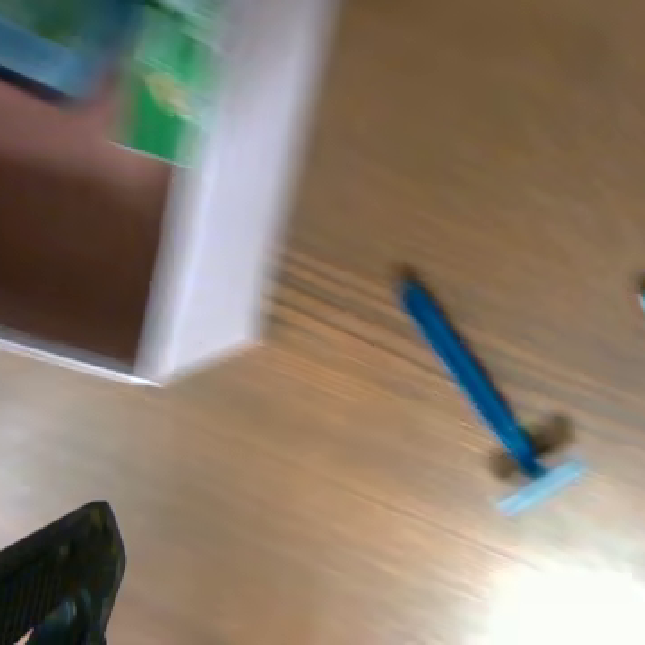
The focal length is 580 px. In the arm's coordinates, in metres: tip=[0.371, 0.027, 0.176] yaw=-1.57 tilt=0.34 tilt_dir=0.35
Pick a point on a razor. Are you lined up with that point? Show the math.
Razor: at (484, 404)
Spot straight below the gripper: (446, 354)
Offset right in the picture ≈ 0.018 m
Offset up in the picture ≈ -0.023 m
Picture right, in the arm's axes = (cos(yaw), sin(yaw)) = (cos(-1.57), sin(-1.57)) = (0.001, -1.000)
Picture up, in the arm's axes = (-sin(yaw), cos(yaw)) = (1.000, 0.001)
Move = offset right × picture right + offset up × picture up = 0.018 × (0.001, -1.000) + (-0.023) × (1.000, 0.001) = (-0.023, -0.018) m
Goal = tip + move = (0.371, 0.027) + (-0.023, -0.018) = (0.348, 0.009) m
Distance to move = √((-0.023)² + (-0.018)²) = 0.029 m
Lined up (within 0.02 m)? 0.029 ≥ 0.02, so no
